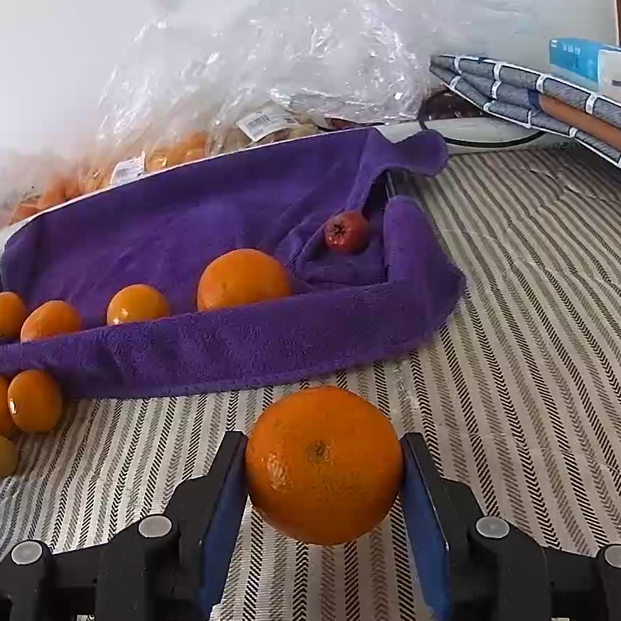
In a camera frame with z pointing forward, is the z-offset from the orange located at (324,452) to the small red fruit located at (348,231) negative or positive? Positive.
Suppose the photo is turned upside down. Does the orange located at (324,452) end up nearer the bottom than the small red fruit located at (348,231)? No.
Which would a tape measure from the camera show a smaller reading for, the small red fruit located at (348,231) or the orange located at (324,452)? The orange.
